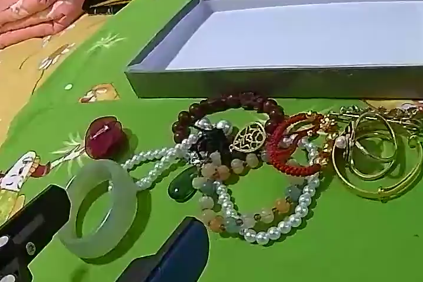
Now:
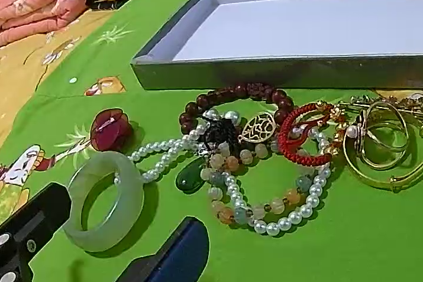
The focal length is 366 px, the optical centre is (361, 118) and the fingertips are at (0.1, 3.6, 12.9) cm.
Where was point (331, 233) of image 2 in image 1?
[320, 242]
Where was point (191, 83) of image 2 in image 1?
[183, 92]
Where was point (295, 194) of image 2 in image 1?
[284, 203]
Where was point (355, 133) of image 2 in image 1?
[344, 143]
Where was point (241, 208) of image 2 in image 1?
[231, 217]
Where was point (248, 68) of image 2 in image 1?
[239, 78]
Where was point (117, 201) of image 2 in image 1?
[111, 208]
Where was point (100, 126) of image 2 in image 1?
[94, 133]
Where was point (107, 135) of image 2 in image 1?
[101, 143]
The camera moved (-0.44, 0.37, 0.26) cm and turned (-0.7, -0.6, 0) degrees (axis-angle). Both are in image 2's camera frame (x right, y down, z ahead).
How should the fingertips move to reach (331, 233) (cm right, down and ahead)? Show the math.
In image 1: (320, 242)
Lens distortion: small
Without the rotation = (320, 242) rotated by (0.7, 0.6, 0) degrees = (324, 237)
Shift in x = 324 − 331 = -7 px, too small to triangulate
Estimated depth ≈ 19.6 cm
Right of the camera ≈ -1.7 cm
Down from the camera ≈ 6.4 cm
Offset = (right, down, depth) − fingertips = (-1.7, 6.4, 19.6) − (0.1, 3.6, 12.9) = (-1.8, 2.8, 6.7) cm
Between the fingers? no
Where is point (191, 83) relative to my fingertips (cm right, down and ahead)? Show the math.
In image 1: (183, 92)
Lens distortion: too large to triangulate
Estimated depth ≈ 29.6 cm
Right of the camera ≈ -14.9 cm
Down from the camera ≈ -3.1 cm
Offset = (right, down, depth) − fingertips = (-14.9, -3.1, 29.6) − (0.1, 3.6, 12.9) = (-15.0, -6.7, 16.7) cm
Between the fingers? no
